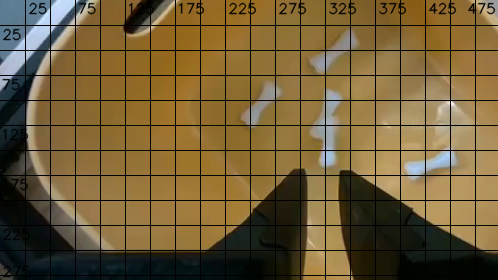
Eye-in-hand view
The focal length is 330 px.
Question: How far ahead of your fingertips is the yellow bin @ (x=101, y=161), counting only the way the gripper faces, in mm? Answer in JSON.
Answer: {"answer_mm": 11}

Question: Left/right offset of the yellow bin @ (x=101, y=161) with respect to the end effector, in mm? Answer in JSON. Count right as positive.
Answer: {"right_mm": -81}

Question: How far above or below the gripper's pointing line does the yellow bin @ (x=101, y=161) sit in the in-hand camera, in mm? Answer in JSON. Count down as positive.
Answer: {"down_mm": -3}

